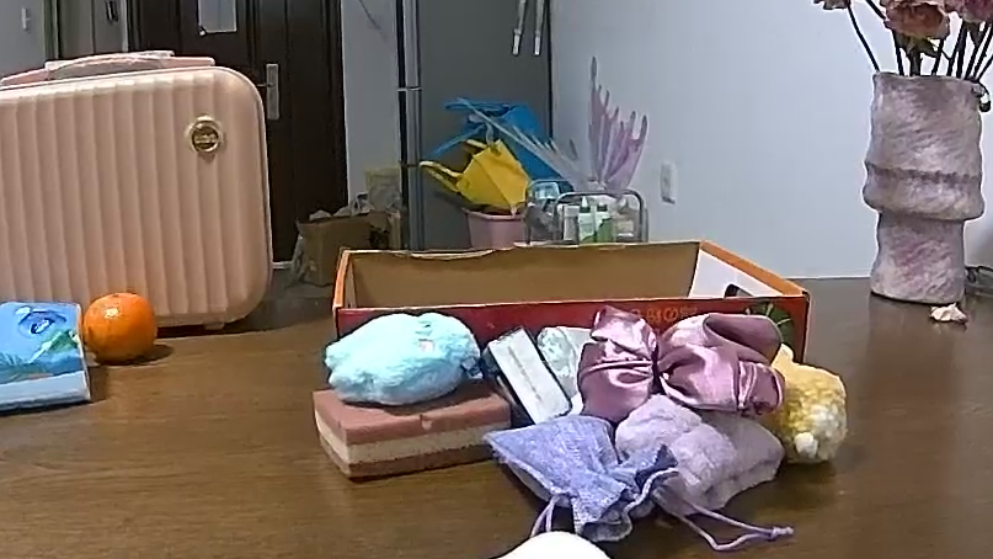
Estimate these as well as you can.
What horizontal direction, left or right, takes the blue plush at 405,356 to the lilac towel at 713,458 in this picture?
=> right
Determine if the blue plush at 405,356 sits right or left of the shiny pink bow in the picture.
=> left
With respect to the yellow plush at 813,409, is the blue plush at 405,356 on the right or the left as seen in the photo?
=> left
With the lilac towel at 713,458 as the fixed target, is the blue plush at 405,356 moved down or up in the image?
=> down
